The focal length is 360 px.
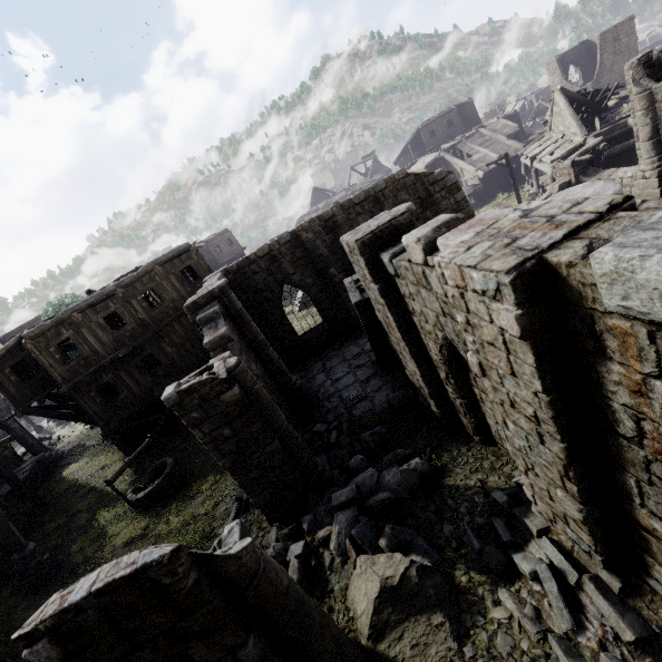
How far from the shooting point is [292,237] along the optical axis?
667 inches

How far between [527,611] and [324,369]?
41.1ft

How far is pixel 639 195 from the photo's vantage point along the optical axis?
51.0 feet

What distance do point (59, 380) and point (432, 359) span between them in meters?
17.9

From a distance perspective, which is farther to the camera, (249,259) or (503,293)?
(249,259)

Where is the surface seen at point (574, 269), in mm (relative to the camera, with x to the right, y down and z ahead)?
(1841, -467, 2642)

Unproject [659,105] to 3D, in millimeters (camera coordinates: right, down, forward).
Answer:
(12783, -8778, 13556)

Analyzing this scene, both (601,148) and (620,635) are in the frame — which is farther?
(601,148)

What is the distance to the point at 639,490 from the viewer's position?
3402mm

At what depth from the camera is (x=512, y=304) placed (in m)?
3.02

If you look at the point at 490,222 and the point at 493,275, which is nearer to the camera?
the point at 493,275

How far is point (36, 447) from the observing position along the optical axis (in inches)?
1130

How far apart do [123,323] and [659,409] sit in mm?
31987

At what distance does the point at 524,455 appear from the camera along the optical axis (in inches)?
188

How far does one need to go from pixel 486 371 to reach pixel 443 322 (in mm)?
1746

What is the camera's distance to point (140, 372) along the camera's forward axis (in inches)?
754

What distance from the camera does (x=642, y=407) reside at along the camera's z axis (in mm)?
2761

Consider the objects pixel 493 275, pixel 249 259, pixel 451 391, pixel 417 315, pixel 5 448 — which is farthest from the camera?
pixel 5 448

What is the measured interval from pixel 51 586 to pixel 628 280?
1611cm

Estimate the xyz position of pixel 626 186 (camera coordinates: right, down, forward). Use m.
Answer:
(14.09, -6.86, 16.60)

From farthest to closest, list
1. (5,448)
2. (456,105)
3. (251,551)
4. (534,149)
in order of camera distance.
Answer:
(456,105) > (534,149) > (5,448) > (251,551)

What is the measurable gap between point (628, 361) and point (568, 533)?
3490 millimetres

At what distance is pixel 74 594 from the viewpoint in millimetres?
3044
